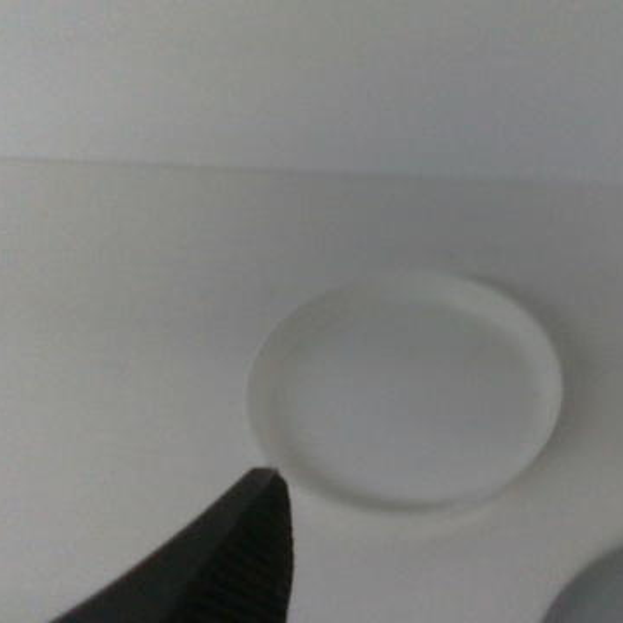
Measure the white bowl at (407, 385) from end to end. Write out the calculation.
True size ≈ 18.5 cm
Edges: (250, 391), (563, 391)
Size in pixels = 563 - 250 = 313 px
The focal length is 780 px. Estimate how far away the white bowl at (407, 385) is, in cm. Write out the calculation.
Depth = focal length * true size / size in pixels = 780 * 18.5 / 313 = 46.1 cm
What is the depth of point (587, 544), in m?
0.398
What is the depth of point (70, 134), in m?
0.620
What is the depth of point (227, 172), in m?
0.637
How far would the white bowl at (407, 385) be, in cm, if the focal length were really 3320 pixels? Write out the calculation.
Depth = focal length * true size / size in pixels = 3320 * 18.5 / 313 = 196.2 cm
